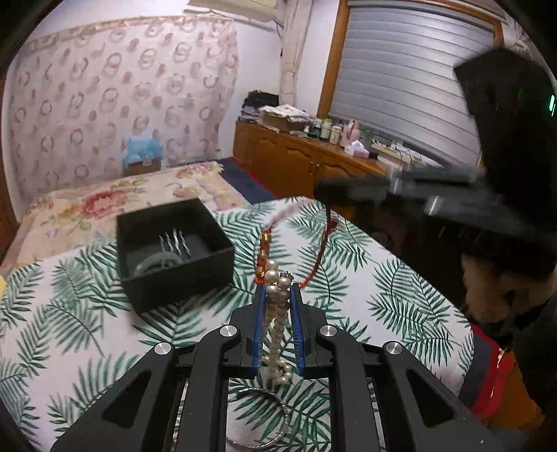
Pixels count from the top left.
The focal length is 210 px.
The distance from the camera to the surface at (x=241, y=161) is 2.13 m.
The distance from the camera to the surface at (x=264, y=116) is 1.71 m.
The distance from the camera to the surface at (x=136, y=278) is 0.16 m.
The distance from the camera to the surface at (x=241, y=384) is 0.16 m.
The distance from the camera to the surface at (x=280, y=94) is 1.82 m.
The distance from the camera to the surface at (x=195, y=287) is 0.22 m.
